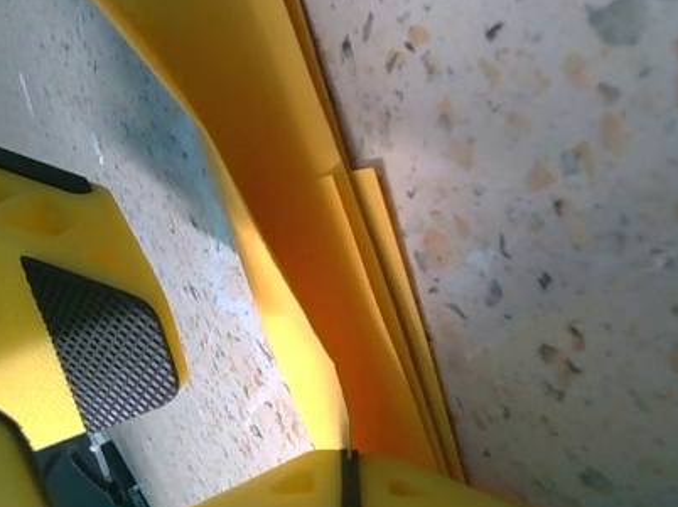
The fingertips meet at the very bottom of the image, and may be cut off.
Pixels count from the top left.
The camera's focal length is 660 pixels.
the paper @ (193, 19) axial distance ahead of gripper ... 2.5 centimeters.
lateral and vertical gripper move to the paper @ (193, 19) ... Left 2.2 centimeters; up 6.0 centimeters.
